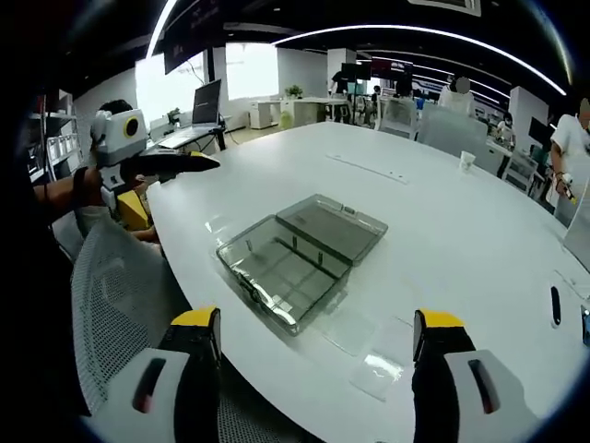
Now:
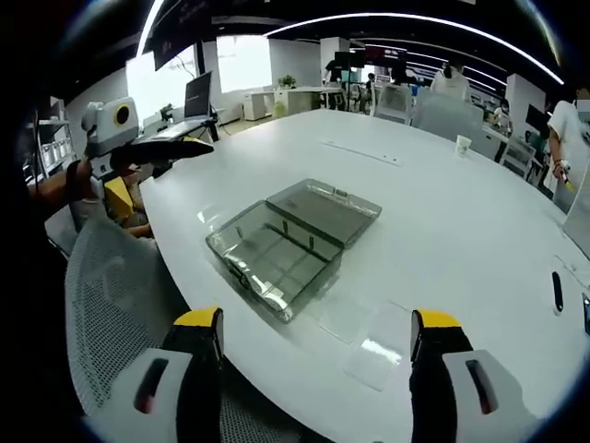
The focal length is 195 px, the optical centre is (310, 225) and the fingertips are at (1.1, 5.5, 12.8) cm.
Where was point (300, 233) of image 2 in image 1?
[310, 249]
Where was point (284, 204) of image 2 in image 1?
[293, 219]
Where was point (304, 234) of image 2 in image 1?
[313, 250]
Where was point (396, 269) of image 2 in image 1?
[401, 286]
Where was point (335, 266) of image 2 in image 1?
[342, 282]
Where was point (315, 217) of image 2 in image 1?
[324, 233]
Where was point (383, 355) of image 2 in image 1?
[386, 369]
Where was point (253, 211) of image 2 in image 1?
[263, 225]
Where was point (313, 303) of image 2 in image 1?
[321, 317]
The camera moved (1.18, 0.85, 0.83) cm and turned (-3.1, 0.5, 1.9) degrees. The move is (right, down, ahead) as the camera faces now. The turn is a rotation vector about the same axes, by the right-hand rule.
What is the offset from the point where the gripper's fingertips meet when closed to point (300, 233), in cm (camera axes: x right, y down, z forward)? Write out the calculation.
Same point in image 1: (310, 249)
Lens distortion: small
Corrected for the turn = (310, 249) rotated by (3.1, -0.5, -1.9) degrees = (309, 238)
Parallax in x = 309 - 300 = 9 px, too small to triangulate
Depth by eye: about 28.9 cm
Right of the camera = (x - centre x) * depth / focal length = (300 - 310) * 28.9 / 195 = -1.5 cm
Down from the camera = (y - centre y) * depth / focal length = (233 - 225) * 28.9 / 195 = 1.2 cm
From the fingertips = (right, down, depth) - fingertips = (-1.5, 1.2, 28.9) - (1.1, 5.5, 12.8) = (-2.6, -4.3, 16.1) cm
If I closed now, would that point be between the fingertips? no
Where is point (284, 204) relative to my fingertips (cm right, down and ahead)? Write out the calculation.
Same point in image 1: (293, 219)
Lens distortion: small
Corrected for the turn = (293, 219) rotated by (3.1, -0.5, -1.9) degrees = (291, 209)
Parallax in x = 291 - 284 = 7 px, too small to triangulate
Depth by eye: about 33.2 cm
Right of the camera: about -4.6 cm
Down from the camera: about -3.6 cm
From the fingertips = (right, down, depth) - fingertips = (-4.6, -3.6, 33.2) - (1.1, 5.5, 12.8) = (-5.7, -9.1, 20.4) cm
If I closed now, would that point be between the fingertips? no
